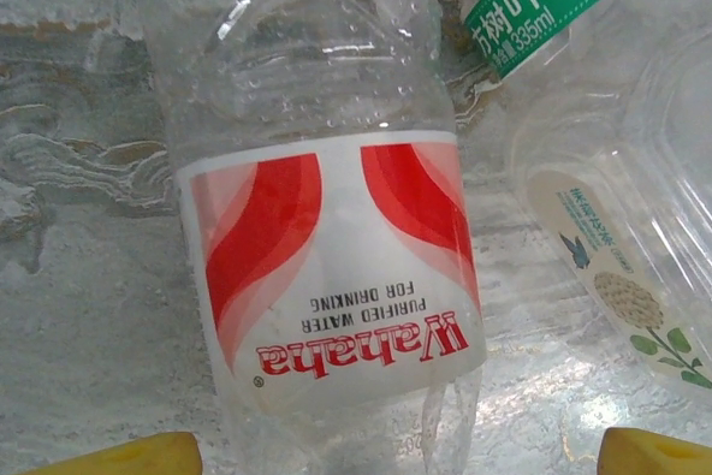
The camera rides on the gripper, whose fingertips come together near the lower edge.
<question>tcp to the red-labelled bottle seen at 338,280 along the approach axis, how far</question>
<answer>roughly 0.007 meters</answer>
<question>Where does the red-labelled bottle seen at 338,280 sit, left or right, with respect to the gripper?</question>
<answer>left</answer>
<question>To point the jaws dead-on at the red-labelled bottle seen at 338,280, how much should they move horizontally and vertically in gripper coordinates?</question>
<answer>0.011 meters left; 0.035 meters up</answer>
